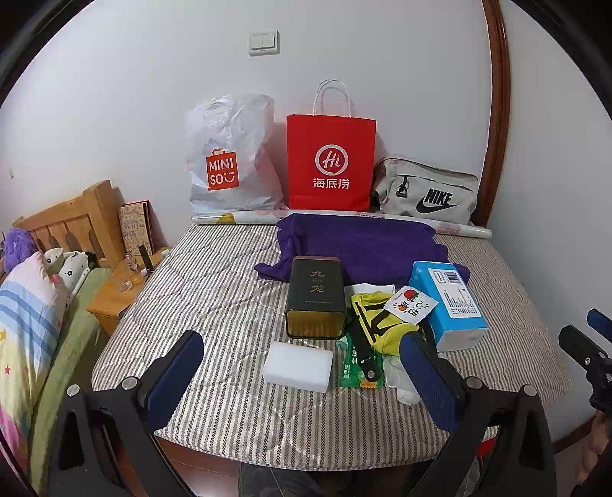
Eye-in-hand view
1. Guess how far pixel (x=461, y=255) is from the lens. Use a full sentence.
The camera is separated from pixel (x=461, y=255) by 508 mm.
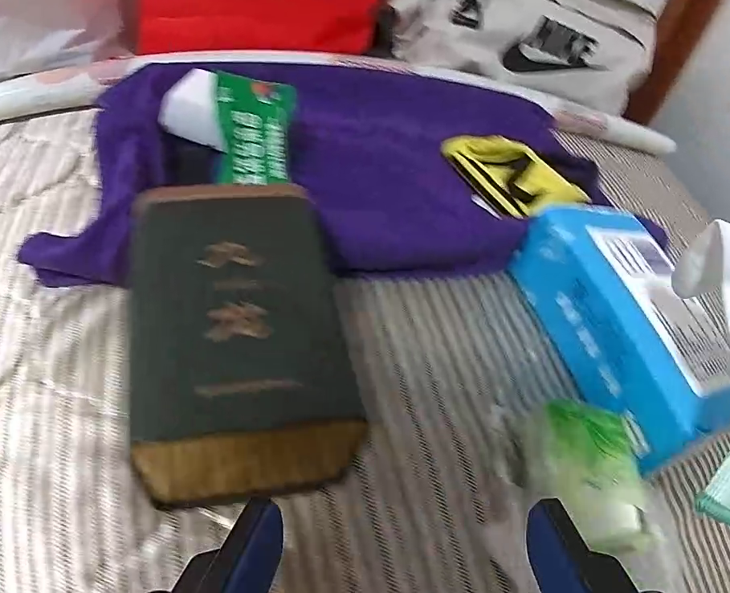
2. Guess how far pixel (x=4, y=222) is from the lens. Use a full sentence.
The camera is separated from pixel (x=4, y=222) by 252 mm.
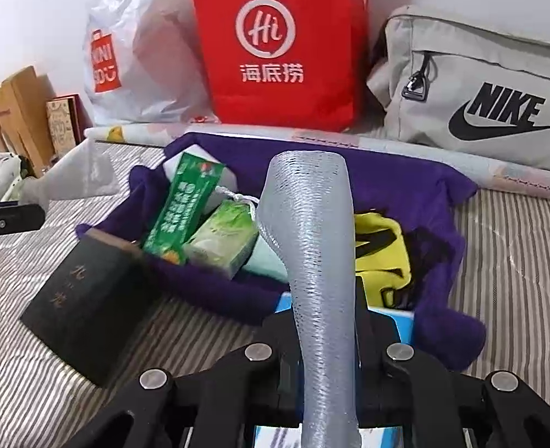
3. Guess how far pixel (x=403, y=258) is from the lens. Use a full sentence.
The camera is separated from pixel (x=403, y=258) by 261 mm.
